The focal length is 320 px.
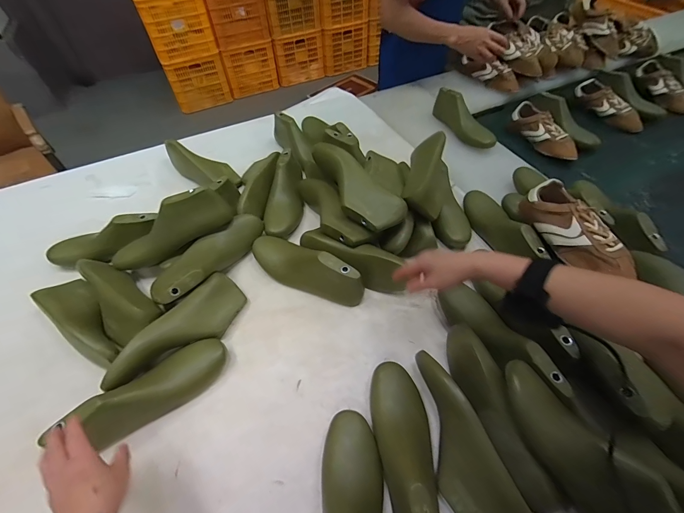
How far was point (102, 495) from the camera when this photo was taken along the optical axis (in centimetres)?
33.3

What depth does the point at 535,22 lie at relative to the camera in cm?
120.4

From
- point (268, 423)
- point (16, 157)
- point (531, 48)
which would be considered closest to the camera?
point (268, 423)

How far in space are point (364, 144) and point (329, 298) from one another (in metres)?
0.505

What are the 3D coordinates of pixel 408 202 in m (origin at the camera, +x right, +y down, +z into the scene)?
(0.133, -0.108, 0.635)

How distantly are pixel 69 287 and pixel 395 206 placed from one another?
0.655 meters

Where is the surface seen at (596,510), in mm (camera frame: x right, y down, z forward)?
(315, 314, 395)

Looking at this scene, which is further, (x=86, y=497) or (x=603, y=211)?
(x=603, y=211)

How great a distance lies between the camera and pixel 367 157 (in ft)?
2.387

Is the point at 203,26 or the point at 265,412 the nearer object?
the point at 265,412

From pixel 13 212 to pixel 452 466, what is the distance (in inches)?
45.58

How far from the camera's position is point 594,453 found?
16.00 inches

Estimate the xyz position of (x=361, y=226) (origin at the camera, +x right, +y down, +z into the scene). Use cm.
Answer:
(3.7, -5.8, 61.9)

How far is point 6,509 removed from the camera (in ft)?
1.587

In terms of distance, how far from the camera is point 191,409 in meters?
0.528

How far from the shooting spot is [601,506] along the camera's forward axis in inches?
15.45

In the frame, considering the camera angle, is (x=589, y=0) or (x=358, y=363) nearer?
(x=358, y=363)

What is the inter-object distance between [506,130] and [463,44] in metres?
0.304

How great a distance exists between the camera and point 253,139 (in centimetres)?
95.8

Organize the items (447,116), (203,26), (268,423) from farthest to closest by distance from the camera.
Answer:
(203,26) > (447,116) > (268,423)

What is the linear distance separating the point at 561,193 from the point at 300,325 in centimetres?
57.1

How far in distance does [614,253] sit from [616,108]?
0.923 meters

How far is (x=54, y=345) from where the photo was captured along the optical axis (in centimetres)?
61.4
